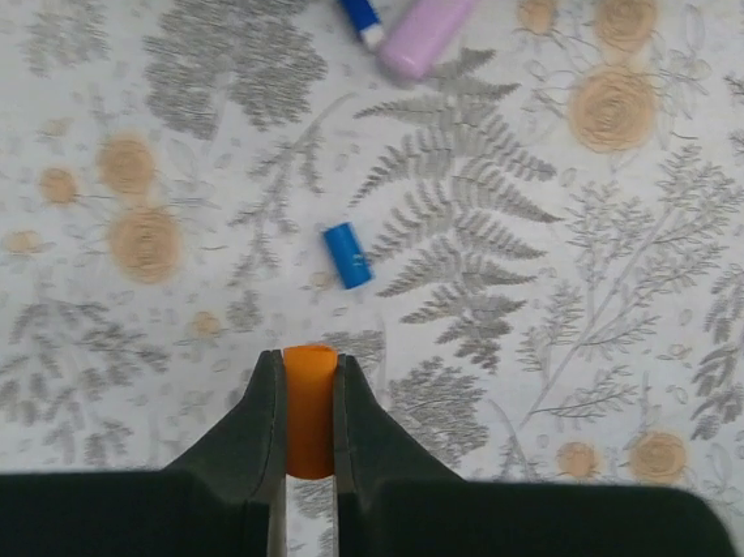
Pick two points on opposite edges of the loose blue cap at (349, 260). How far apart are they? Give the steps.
Real size ~ 3.1 cm
Edge pixels: (334, 225), (360, 284)
Apparent size = sqrt((360 - 334)**2 + (284 - 225)**2) = 64 px
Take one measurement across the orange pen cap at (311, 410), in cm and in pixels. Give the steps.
Real size ~ 3.0 cm
Edge pixels: (311, 346), (311, 479)
Apparent size = 479 - 346 = 133 px
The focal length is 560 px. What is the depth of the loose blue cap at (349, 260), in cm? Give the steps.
Distance from the camera = focal length * real size / apparent size = 560 * 3.1 / 64 = 27.1 cm
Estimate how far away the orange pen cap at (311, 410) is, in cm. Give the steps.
Distance from the camera = focal length * real size / apparent size = 560 * 3.0 / 133 = 12.6 cm
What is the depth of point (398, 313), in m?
0.284
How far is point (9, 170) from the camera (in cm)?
29.3
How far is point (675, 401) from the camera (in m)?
0.277
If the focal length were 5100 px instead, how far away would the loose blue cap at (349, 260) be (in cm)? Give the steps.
Distance from the camera = focal length * real size / apparent size = 5100 * 3.1 / 64 = 247.0 cm
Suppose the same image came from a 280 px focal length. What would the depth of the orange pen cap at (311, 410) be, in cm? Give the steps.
Distance from the camera = focal length * real size / apparent size = 280 * 3.0 / 133 = 6.3 cm
